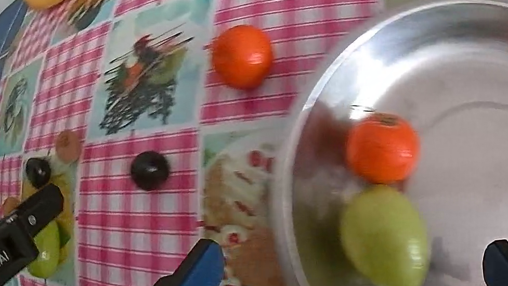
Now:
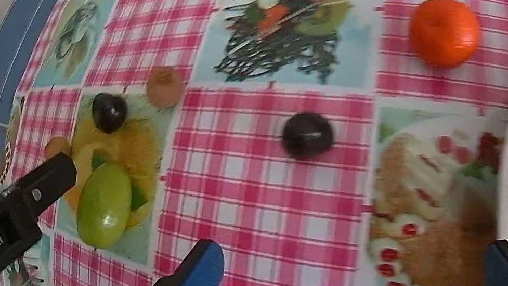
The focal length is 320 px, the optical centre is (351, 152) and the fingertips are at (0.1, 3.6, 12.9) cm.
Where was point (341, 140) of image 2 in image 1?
[178, 169]
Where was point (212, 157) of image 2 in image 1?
[102, 197]
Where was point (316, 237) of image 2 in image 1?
[170, 251]
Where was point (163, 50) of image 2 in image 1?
[69, 115]
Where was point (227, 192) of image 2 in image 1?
[113, 222]
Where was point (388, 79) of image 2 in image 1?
[209, 109]
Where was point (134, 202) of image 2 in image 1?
[61, 240]
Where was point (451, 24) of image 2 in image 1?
[237, 49]
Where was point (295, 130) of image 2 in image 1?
[136, 169]
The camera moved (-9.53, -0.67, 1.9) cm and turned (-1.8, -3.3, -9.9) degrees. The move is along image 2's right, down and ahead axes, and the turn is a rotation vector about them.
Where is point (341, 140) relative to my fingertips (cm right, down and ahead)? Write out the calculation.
Same point in image 1: (178, 169)
Lens distortion: too large to triangulate
Depth ≈ 17.1 cm
Right of the camera = (x − centre x) × depth ÷ focal length = (341 − 351) × 17.1 ÷ 320 = -0.5 cm
Down from the camera = (y − centre y) × depth ÷ focal length = (140 − 152) × 17.1 ÷ 320 = -0.6 cm
From the fingertips = (right, down, depth) − fingertips = (-0.5, -0.6, 17.1) − (0.1, 3.6, 12.9) = (-0.6, -4.2, 4.2) cm
Between the fingers? no
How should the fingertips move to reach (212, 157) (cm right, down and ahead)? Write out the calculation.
Same point in image 1: (102, 197)
Lens distortion: too large to triangulate
Depth ≈ 17.5 cm
Right of the camera ≈ -8.1 cm
Down from the camera ≈ 0.3 cm
From the fingertips = (right, down, depth) − fingertips = (-8.1, 0.3, 17.5) − (0.1, 3.6, 12.9) = (-8.2, -3.3, 4.6) cm
Between the fingers? no
